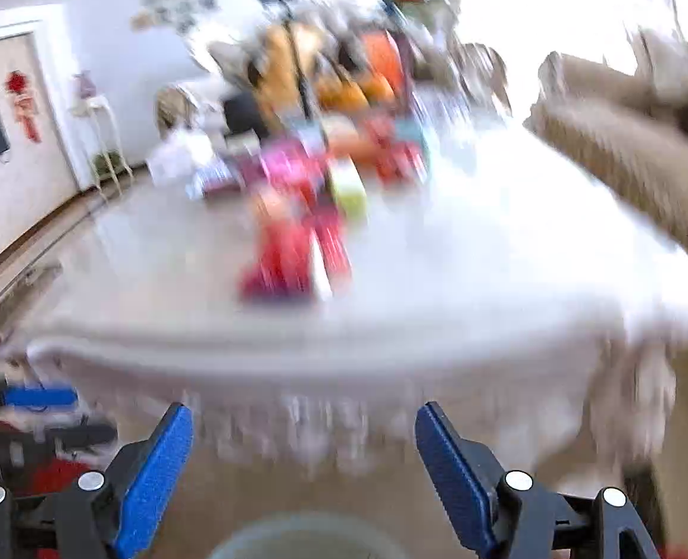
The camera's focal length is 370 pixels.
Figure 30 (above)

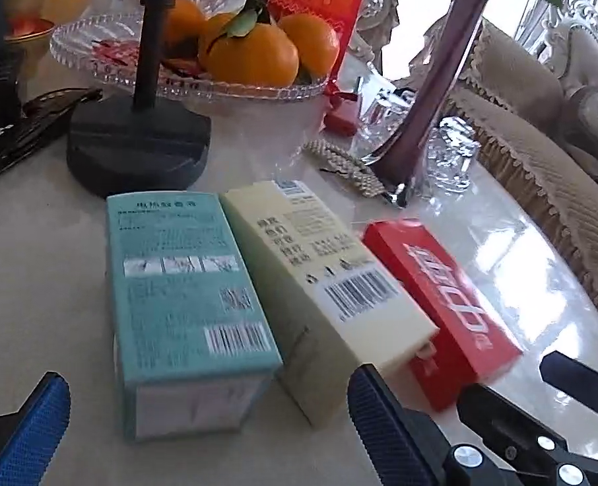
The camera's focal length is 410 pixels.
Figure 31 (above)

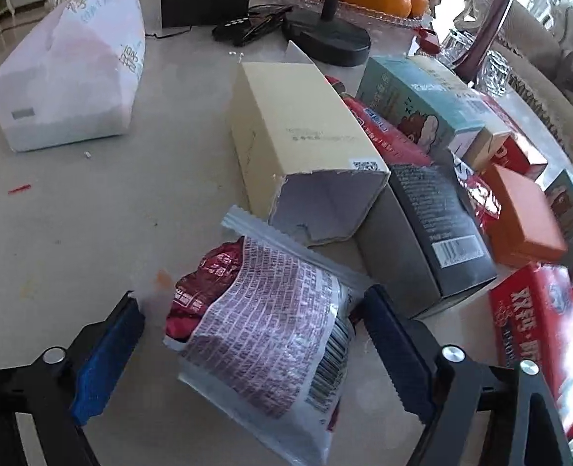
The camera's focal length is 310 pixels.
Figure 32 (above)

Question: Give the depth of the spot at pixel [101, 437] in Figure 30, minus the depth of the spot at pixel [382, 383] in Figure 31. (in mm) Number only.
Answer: 43

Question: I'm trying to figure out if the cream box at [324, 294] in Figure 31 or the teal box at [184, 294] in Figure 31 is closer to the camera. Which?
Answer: teal box

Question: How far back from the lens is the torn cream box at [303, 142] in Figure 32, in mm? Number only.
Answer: 114

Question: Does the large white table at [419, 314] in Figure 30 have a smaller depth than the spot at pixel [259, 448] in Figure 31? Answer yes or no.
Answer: no

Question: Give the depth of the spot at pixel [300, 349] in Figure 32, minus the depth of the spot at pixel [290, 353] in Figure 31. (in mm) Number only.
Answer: -69

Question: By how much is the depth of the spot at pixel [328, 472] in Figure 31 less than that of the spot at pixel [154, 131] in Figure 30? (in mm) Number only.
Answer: 2813

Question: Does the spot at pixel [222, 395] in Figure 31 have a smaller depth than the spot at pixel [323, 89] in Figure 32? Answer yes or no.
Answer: yes

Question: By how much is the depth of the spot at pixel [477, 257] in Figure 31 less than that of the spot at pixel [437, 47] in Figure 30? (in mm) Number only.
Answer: 1426

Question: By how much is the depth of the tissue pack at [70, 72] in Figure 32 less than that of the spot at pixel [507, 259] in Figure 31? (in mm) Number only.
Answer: 207

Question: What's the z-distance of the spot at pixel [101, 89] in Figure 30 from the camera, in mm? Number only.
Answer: 2599

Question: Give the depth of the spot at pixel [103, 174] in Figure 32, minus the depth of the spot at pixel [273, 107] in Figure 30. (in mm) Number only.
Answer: -689

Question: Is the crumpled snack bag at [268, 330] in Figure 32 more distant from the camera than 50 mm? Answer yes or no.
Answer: yes

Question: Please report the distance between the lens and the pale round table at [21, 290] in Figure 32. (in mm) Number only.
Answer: 97

